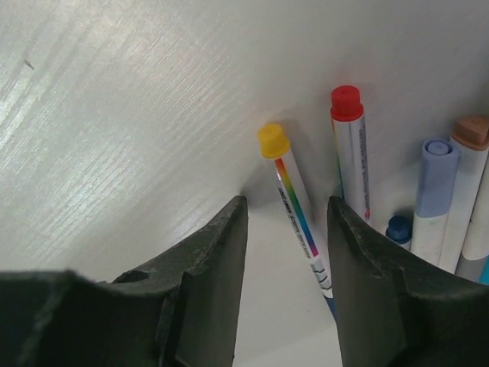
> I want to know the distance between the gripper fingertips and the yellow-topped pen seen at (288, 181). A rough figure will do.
It measures 2 centimeters.
